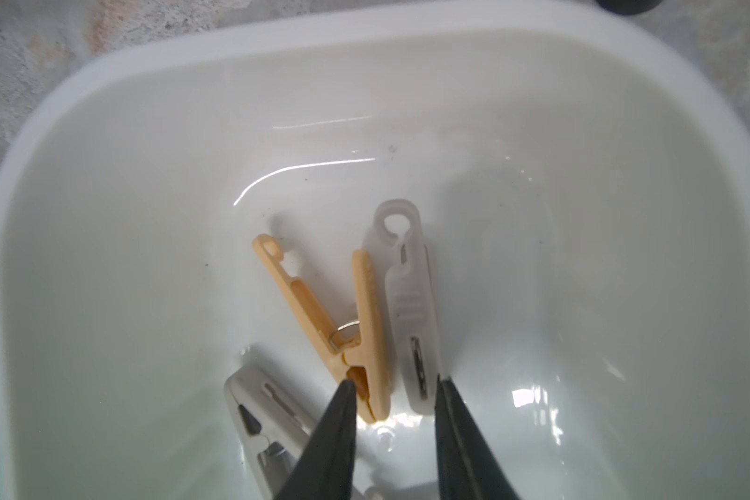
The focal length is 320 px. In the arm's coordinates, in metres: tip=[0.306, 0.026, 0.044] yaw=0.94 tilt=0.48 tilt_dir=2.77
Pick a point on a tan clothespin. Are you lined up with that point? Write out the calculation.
Tan clothespin: at (373, 350)
Spot straight below the gripper: (410, 377)
Gap right in the image ~ -0.013 m
Gap up in the image ~ 0.006 m
Image right, in the arm's axes = (cos(yaw), sin(yaw)) = (cos(0.94), sin(0.94)) = (0.590, 0.808)
Image up, in the arm's axes = (-sin(yaw), cos(yaw)) = (-0.808, 0.590)
Move = gap right * image right + gap up * image up = -0.013 * (0.590, 0.808) + 0.006 * (-0.808, 0.590) = (-0.013, -0.007) m
Target = tip + move = (0.306, 0.026) + (-0.013, -0.007) = (0.293, 0.019) m
Length of the move = sqrt((-0.013)**2 + (-0.007)**2) = 0.015 m
Lined up (within 0.02 m)? 0.015 < 0.02, so yes
